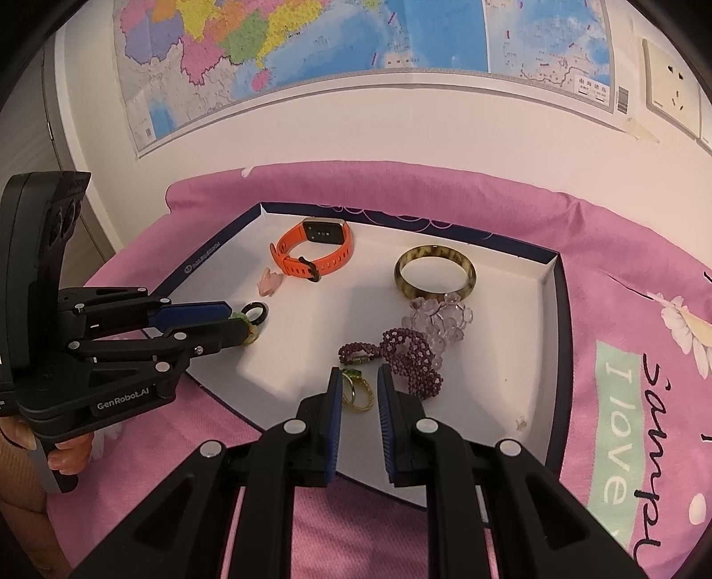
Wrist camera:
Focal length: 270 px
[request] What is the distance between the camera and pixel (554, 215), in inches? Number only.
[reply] 8.5
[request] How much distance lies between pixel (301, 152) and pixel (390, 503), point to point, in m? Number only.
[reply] 0.384
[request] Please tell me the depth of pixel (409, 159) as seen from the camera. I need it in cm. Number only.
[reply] 27.2
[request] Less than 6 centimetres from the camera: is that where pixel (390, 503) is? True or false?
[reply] False.
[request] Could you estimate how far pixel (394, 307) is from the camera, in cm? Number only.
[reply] 18.8
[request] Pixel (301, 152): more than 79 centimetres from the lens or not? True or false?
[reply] False.
